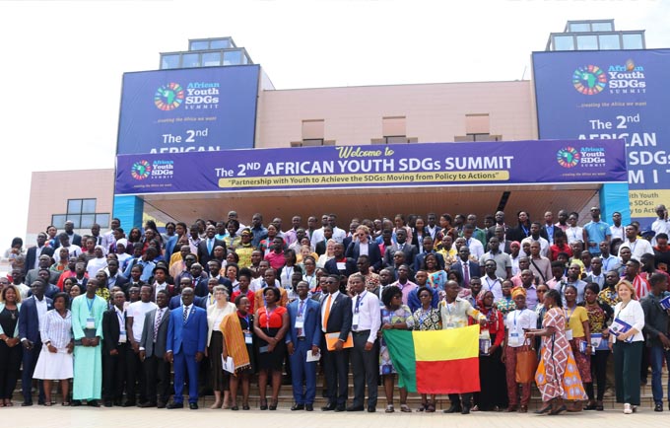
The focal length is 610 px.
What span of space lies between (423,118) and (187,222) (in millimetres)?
10001

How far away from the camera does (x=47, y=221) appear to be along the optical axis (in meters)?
30.6

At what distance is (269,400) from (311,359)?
108cm

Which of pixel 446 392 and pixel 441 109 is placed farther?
pixel 441 109

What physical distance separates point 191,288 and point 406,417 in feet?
12.7

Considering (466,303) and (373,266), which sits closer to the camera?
(466,303)

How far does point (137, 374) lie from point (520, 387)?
5.81 metres

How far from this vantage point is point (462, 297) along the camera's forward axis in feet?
30.2

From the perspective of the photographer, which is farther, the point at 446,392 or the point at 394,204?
the point at 394,204

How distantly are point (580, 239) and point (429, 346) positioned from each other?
5324 mm

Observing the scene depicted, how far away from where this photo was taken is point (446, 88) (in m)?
24.0

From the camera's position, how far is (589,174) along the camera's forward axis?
48.2ft

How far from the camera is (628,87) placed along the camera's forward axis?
21750mm

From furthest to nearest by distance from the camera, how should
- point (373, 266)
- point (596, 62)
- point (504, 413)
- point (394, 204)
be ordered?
point (596, 62)
point (394, 204)
point (373, 266)
point (504, 413)

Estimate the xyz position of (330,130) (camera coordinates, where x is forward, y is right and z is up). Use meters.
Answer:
(24.22, -0.17, 3.28)

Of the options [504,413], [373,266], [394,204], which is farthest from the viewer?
[394,204]

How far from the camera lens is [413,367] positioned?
8531mm

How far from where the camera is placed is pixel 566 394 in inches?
313

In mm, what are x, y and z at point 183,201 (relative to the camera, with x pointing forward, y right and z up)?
(16812, -4142, 337)

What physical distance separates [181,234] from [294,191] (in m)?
3.75

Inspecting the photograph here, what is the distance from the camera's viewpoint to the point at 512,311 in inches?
340

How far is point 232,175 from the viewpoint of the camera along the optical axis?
1573cm

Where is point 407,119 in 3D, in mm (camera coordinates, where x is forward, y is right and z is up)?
(23812, 2809, 3650)
